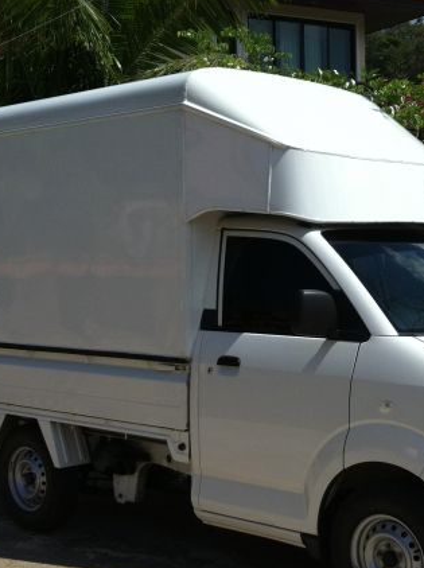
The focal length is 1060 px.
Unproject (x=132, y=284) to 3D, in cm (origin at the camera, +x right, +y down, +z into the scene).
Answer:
(-48, 1, 645)

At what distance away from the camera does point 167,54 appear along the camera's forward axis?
12.0 m

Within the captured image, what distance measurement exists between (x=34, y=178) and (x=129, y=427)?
6.04 ft

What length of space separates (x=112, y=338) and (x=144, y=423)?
58 cm

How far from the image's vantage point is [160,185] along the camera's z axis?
20.6ft

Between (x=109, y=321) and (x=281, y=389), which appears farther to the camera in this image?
(x=109, y=321)

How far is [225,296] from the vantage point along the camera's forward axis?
6.11 meters

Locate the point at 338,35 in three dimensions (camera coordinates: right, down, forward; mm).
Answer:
(2507, -4898, 21039)

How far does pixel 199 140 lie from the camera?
19.9 ft

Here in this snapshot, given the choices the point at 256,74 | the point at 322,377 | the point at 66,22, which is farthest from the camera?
the point at 66,22

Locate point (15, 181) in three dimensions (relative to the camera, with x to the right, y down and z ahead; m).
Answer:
(-1.33, -0.70, 7.33)

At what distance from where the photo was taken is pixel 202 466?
239 inches

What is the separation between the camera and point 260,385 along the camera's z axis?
226 inches

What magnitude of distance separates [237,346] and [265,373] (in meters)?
0.28

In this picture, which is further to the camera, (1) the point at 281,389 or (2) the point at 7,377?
(2) the point at 7,377

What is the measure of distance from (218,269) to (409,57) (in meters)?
46.8

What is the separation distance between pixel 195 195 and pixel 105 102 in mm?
984

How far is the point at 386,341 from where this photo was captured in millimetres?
5246

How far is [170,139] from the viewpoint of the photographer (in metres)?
6.20

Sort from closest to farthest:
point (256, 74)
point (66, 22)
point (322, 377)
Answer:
point (322, 377), point (256, 74), point (66, 22)

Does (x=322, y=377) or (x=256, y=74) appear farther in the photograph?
(x=256, y=74)

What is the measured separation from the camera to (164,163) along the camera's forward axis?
246 inches

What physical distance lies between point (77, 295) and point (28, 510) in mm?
1752
